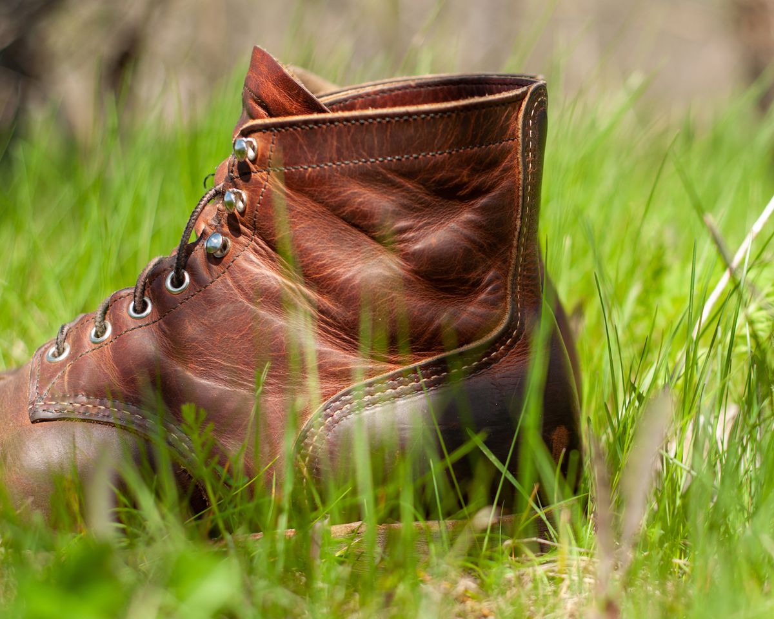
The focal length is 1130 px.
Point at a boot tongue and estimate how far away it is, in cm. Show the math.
Pixel: (266, 104)
Edges: (195, 228), (286, 72)
Span in the image = √((286 − 195)² + (228 − 72)²) = 181 px
Actual span ≈ 7.3 cm
Depth = focal length × actual span ÷ span in the image = 1130 × 7.3 ÷ 181 = 45.6 cm
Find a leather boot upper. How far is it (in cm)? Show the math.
Pixel: (333, 268)
Edges: (31, 419), (542, 140)
Span in the image = √((542 − 31)² + (419 − 140)²) = 582 px
Actual span ≈ 23.3 cm
Depth = focal length × actual span ÷ span in the image = 1130 × 23.3 ÷ 582 = 45.2 cm
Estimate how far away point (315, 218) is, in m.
0.45
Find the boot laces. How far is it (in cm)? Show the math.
Pixel: (140, 285)
Edges: (54, 360), (223, 192)
Span in the image = √((223 − 54)² + (360 − 192)²) = 238 px
Actual span ≈ 10.0 cm
Depth = focal length × actual span ÷ span in the image = 1130 × 10.0 ÷ 238 = 47.5 cm
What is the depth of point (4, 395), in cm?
48.5
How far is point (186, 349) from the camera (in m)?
0.46
